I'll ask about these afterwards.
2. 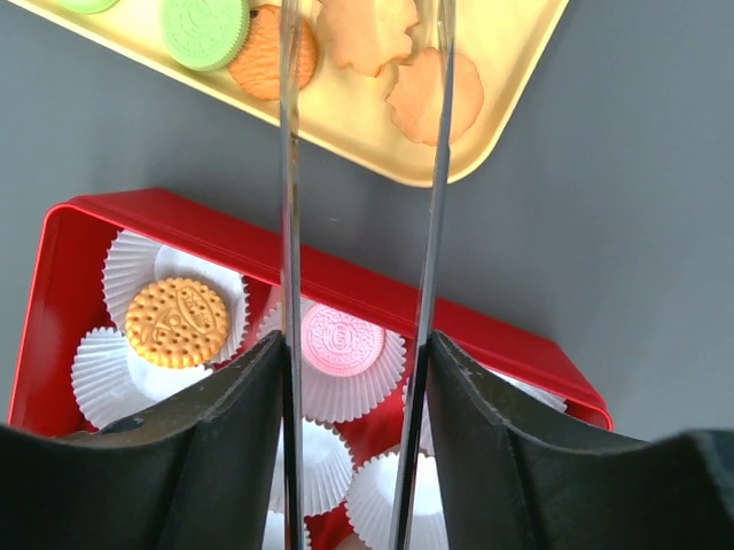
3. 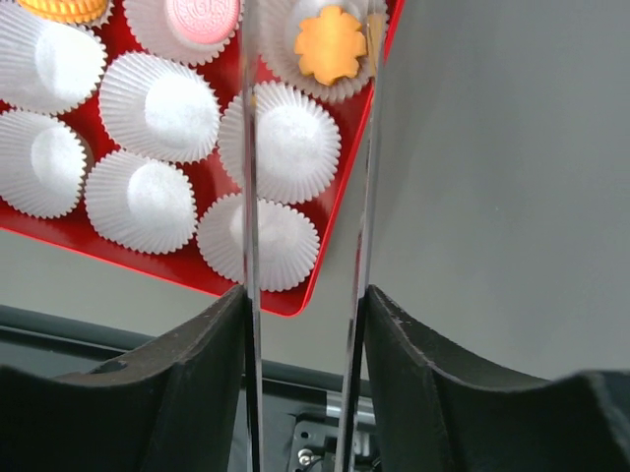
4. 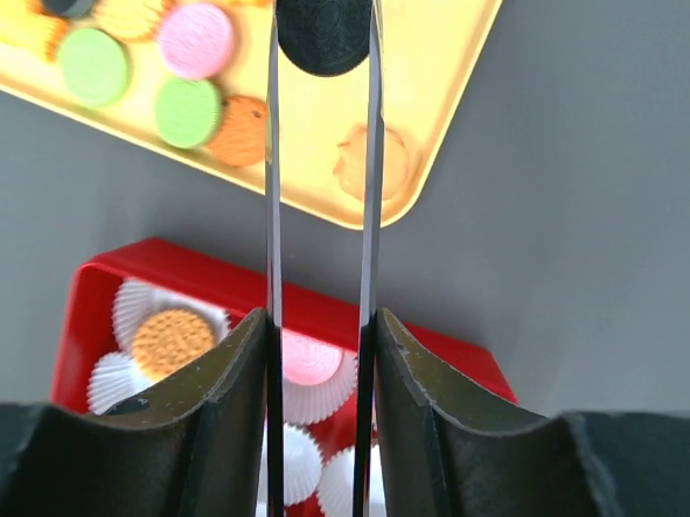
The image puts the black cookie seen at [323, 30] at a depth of one hundred twenty-four millimetres.
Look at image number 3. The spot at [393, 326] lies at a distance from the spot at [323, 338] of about two hundred seventeen millimetres.
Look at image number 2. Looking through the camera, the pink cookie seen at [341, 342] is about two hundred thirty-five millimetres away.
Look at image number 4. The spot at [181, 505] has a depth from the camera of sixty-one millimetres.
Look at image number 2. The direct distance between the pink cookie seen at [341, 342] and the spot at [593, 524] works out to one hundred ninety-two millimetres.
